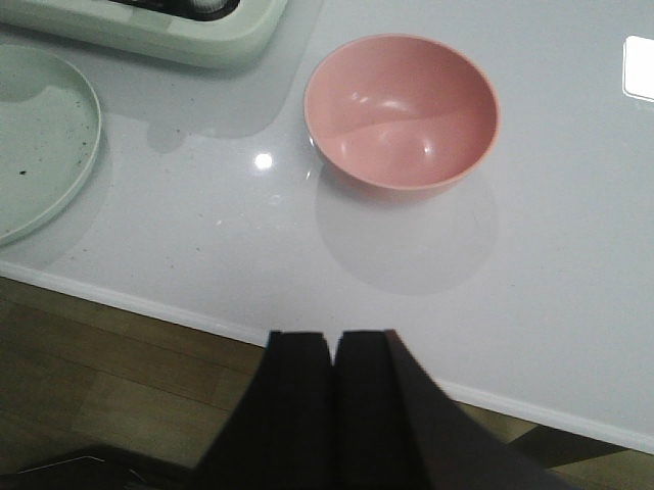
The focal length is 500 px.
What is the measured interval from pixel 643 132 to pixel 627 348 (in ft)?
0.61

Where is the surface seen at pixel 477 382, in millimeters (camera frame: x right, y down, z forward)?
(98, 95, 323)

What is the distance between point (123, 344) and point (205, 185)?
0.86m

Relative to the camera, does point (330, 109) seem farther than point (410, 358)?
Yes

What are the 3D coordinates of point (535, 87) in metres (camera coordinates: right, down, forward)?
(0.181, -0.125, 0.433)

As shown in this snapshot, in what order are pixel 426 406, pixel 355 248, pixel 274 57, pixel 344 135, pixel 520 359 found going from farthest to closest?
pixel 274 57, pixel 344 135, pixel 355 248, pixel 520 359, pixel 426 406

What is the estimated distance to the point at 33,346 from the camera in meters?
1.11

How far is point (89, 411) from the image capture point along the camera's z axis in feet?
3.45

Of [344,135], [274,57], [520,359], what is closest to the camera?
[520,359]

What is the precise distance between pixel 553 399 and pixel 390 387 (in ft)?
0.91

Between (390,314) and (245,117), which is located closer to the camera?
(390,314)

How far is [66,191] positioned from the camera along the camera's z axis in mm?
351

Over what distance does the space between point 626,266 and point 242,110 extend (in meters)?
0.31

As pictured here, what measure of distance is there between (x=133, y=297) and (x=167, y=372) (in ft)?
2.67

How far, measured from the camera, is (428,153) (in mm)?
382

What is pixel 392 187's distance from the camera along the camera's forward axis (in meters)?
0.31

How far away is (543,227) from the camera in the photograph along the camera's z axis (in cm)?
37.4

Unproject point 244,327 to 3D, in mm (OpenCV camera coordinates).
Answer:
(-53, 63, 336)

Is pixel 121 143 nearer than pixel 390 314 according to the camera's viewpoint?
No

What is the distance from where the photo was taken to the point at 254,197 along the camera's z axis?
38.0 centimetres

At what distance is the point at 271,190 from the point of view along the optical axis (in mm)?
383

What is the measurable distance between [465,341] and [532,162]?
0.520 ft

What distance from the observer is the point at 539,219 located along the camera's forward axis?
0.38 m
